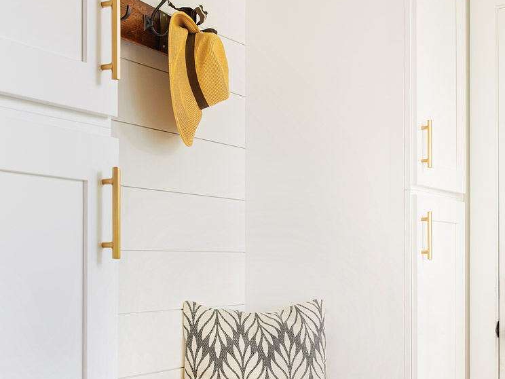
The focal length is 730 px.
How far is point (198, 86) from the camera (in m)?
2.088
